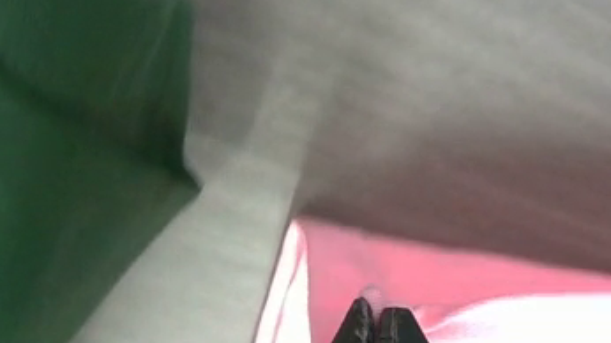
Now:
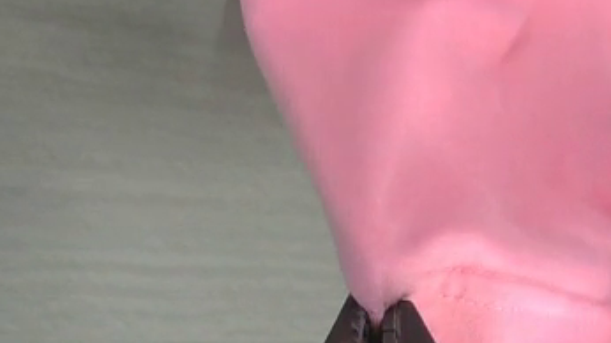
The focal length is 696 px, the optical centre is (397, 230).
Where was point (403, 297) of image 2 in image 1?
moved
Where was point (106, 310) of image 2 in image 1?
out of view
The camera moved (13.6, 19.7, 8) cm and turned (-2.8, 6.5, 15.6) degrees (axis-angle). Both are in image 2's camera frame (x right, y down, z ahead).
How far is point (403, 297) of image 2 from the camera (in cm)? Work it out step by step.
In image 1: it moved, so can't triangulate
Estimated depth ≈ 15.1 cm
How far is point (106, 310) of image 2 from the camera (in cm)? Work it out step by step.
In image 1: out of view, so can't triangulate
Estimated depth ≈ 26.7 cm
